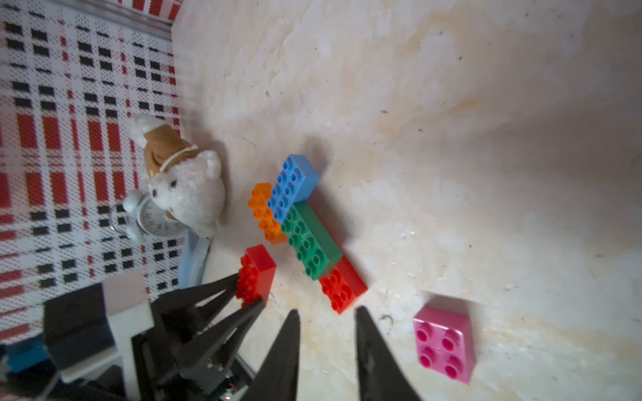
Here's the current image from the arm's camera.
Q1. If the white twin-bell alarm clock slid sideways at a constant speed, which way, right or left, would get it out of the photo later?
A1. right

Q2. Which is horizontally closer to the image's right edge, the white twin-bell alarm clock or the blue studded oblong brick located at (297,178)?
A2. the blue studded oblong brick

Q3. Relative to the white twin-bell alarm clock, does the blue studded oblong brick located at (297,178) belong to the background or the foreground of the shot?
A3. the foreground

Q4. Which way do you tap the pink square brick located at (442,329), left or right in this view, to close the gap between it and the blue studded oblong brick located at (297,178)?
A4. left

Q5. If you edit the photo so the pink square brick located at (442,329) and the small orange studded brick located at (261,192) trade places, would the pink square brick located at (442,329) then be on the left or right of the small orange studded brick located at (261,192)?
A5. left

